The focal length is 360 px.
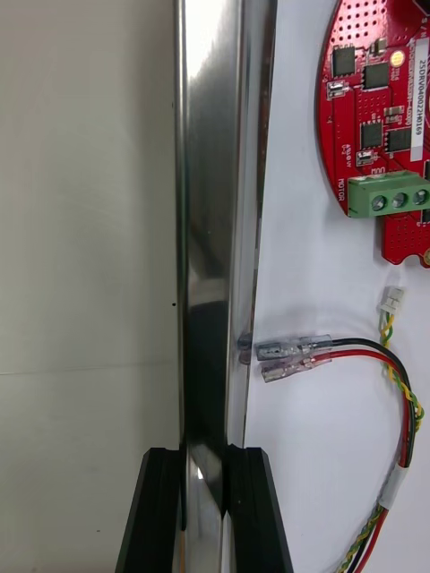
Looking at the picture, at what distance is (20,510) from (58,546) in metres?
0.029

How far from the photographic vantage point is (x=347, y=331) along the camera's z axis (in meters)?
0.137

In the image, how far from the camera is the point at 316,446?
15.8cm

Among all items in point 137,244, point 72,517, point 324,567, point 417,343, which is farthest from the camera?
point 324,567

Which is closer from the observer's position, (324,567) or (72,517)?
(72,517)

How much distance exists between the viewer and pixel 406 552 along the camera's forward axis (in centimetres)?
19.2

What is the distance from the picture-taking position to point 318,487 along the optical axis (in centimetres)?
16.8

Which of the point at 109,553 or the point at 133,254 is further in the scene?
the point at 109,553

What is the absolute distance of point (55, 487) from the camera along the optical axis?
15.6cm

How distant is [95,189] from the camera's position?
4.40 inches

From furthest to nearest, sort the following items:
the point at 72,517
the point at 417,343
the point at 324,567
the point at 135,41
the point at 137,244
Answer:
the point at 324,567, the point at 72,517, the point at 417,343, the point at 137,244, the point at 135,41

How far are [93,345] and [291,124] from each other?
102 millimetres

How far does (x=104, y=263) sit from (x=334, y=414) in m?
0.115

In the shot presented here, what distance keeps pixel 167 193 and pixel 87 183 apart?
2.5 cm

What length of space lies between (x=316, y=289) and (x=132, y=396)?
0.083 meters

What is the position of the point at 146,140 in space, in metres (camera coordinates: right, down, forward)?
(-0.019, -0.045, 0.108)

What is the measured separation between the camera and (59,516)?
0.536 feet

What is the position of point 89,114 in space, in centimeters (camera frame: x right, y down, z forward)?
(-3.5, -5.1, 10.4)

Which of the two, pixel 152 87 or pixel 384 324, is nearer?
pixel 152 87

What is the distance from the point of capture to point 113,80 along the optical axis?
0.101 m

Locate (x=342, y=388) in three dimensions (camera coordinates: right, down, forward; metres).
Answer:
(0.056, 0.043, 0.147)

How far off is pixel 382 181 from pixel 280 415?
100mm

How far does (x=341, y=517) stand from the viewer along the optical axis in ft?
0.583
